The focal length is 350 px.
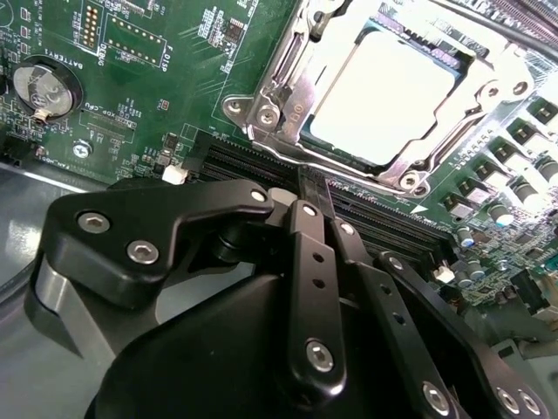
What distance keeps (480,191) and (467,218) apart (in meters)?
0.03

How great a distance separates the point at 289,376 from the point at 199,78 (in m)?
0.11

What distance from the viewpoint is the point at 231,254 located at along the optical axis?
11.0 centimetres

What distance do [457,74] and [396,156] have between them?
37 millimetres

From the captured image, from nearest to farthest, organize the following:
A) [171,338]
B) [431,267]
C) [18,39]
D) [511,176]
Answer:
[171,338]
[18,39]
[511,176]
[431,267]

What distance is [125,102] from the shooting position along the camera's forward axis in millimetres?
135

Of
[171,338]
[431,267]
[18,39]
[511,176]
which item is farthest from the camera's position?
[431,267]

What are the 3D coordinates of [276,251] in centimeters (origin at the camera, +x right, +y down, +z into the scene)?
(0.0, 1.4, 10.8)

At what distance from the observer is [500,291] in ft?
0.72

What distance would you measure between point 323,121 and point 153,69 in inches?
2.61

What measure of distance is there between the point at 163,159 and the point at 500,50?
0.14 m

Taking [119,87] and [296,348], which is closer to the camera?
[296,348]

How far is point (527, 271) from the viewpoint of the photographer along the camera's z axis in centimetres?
20.2

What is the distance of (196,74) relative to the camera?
0.13 m

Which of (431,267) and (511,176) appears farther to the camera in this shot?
(431,267)

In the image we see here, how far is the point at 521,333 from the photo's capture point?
208mm

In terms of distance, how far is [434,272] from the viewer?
7.10 inches

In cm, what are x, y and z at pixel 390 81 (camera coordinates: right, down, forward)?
(3.9, -4.4, 12.1)

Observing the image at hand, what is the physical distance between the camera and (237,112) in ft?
0.45

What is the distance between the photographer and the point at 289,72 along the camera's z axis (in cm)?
12.0

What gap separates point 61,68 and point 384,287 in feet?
0.44

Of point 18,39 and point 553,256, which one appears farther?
point 553,256

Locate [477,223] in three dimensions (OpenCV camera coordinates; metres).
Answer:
(0.104, 0.008, 0.178)
